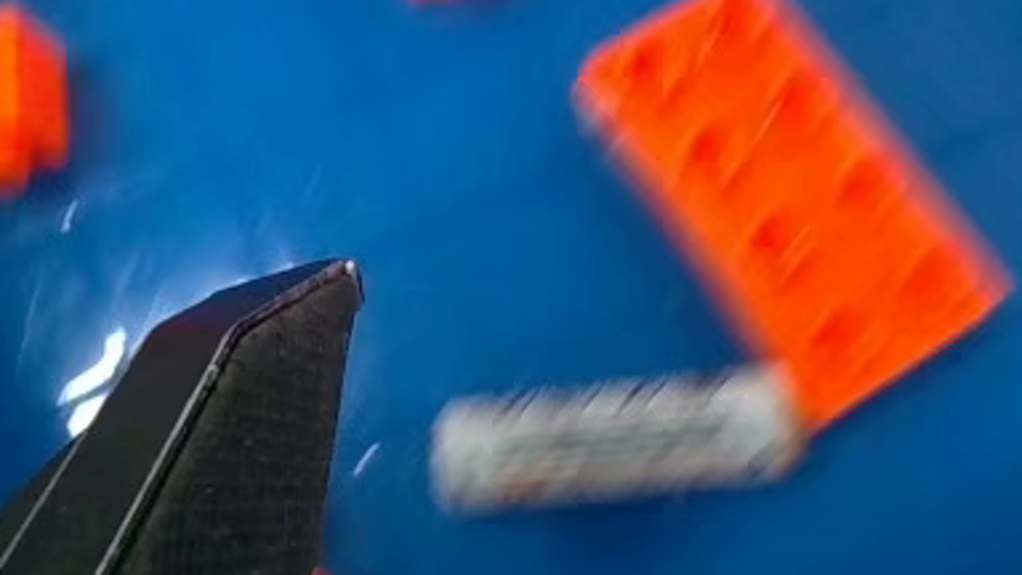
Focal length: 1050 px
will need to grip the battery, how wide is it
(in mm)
16 mm

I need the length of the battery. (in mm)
51 mm

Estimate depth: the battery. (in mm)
141 mm

